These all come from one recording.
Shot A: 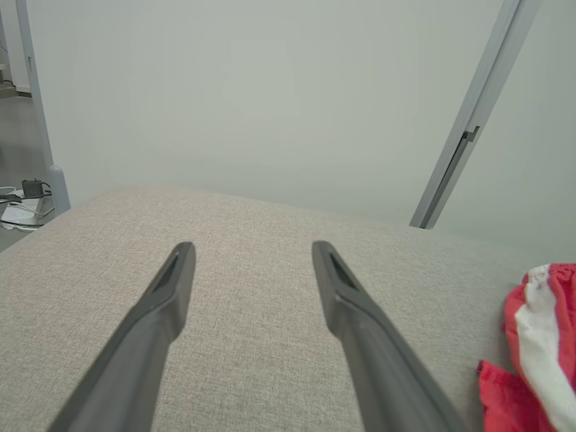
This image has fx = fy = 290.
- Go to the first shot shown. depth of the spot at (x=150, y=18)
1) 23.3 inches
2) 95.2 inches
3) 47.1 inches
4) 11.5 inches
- 1
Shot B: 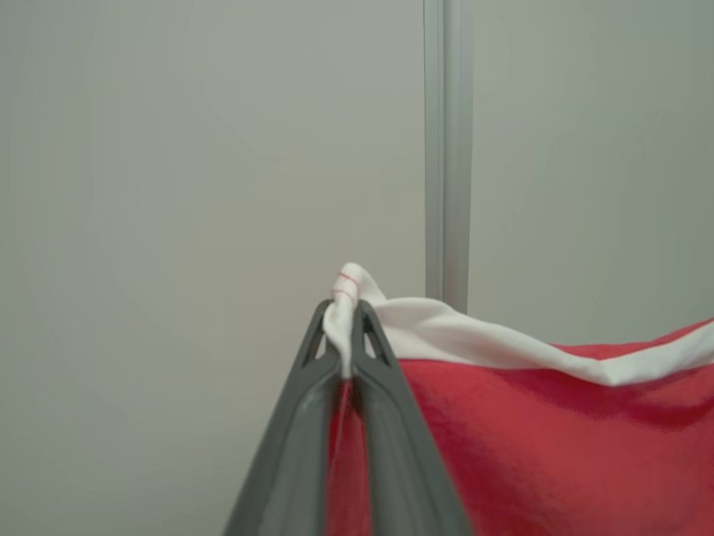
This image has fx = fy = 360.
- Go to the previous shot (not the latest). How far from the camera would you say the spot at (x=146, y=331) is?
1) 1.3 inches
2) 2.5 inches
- 2
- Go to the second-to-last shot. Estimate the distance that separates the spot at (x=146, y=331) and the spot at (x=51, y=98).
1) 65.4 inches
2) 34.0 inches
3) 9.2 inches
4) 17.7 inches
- 2
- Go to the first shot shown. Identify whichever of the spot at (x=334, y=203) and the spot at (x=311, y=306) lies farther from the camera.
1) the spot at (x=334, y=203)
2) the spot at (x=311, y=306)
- 1
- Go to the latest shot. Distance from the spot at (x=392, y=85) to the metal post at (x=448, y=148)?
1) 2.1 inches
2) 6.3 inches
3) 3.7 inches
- 3
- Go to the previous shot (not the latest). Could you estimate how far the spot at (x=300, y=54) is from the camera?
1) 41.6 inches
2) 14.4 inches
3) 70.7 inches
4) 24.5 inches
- 4
